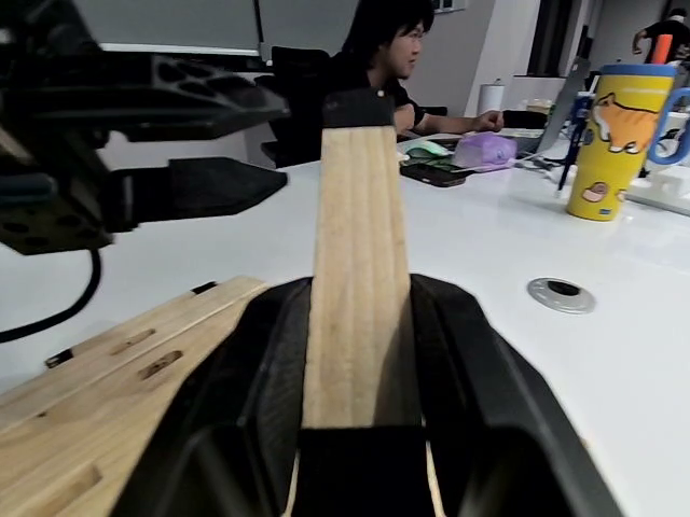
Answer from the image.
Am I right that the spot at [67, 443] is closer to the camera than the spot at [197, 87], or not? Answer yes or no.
no
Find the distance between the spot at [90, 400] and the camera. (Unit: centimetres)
The spot at [90, 400] sits about 19.6 centimetres away.
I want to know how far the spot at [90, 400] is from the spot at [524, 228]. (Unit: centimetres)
About 52.5 centimetres, straight-line.
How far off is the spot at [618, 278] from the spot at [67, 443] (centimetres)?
Approximately 49.8 centimetres.
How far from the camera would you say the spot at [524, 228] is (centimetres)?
About 48.3 centimetres from the camera.
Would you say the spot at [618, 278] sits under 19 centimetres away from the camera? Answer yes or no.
no
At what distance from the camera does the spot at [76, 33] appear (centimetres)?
12.9 centimetres from the camera.
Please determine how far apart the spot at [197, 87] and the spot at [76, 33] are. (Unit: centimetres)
My estimate is 7.3 centimetres.
